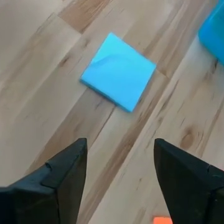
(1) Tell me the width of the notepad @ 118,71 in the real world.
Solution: Just about 0.076 meters.
